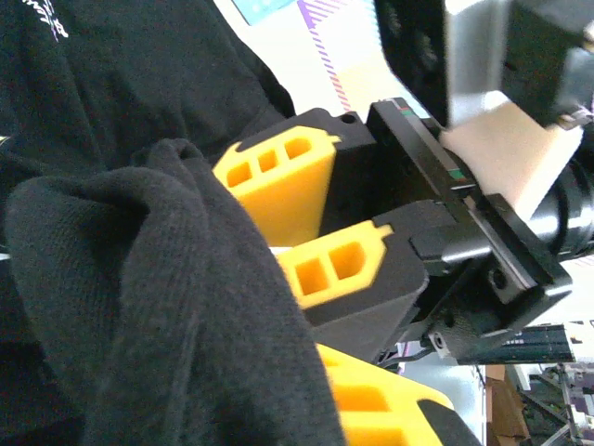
How far from the camera would you say point 446,209 is?
10.6 cm.

How far from the camera would you say point 32,43 is?
19.7 cm.

How far from the camera would you say point 288,155 is?
13.7 cm.

How far from the camera would you say point 100,78 is?
23.1 cm.

How far from the camera would you say point 260,85 is?
39.9 cm.

How far from the camera would you say point 577,378 is?
346.8 cm.

What's the depth of point 325,189 in this frame?
That's 14.0 cm.

